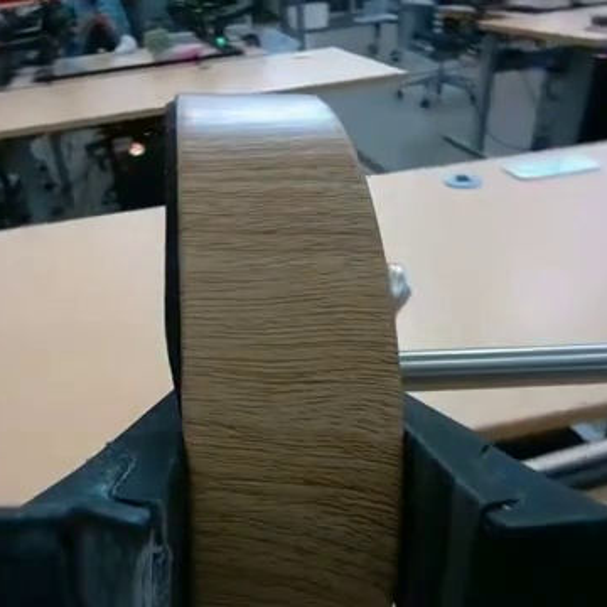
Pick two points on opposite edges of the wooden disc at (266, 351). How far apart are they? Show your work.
Real size: about 3.4 cm
Endpoints: (183, 353), (397, 348)
Size in pixels = sqrt((397 - 183)^2 + (353 - 348)^2) = 214 px
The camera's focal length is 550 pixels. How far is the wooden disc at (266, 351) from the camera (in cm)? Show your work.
Distance from the camera = focal length * real size / size in pixels = 550 * 3.4 / 214 = 8.7 cm
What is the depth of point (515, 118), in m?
3.285
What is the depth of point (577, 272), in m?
0.795
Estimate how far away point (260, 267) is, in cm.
9.0
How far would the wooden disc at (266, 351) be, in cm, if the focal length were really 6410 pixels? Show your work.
Distance from the camera = focal length * real size / size in pixels = 6410 * 3.4 / 214 = 101.8 cm
